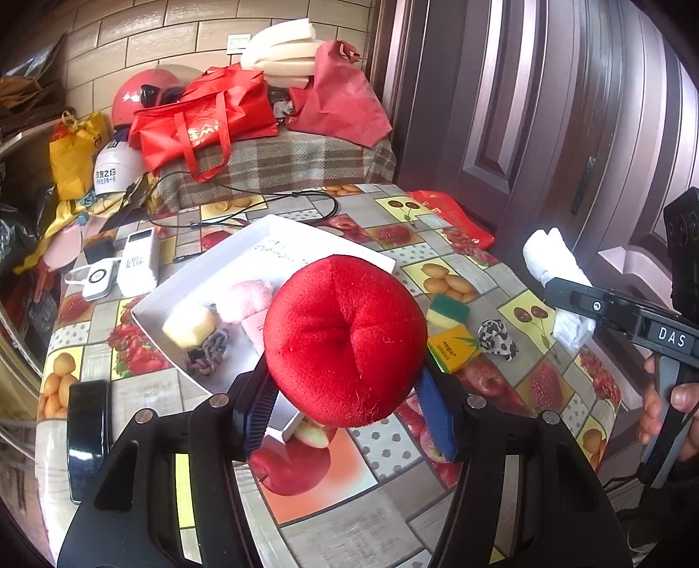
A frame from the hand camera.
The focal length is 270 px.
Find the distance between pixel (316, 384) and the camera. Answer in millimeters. 82 millimeters
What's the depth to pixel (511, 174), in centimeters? 65.9 centimeters
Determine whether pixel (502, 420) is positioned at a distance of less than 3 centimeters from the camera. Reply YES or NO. NO
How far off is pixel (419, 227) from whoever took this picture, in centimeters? 58.5 centimeters
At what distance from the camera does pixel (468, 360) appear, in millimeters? 303 millimeters
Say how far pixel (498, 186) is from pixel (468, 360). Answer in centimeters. 66.9 centimeters
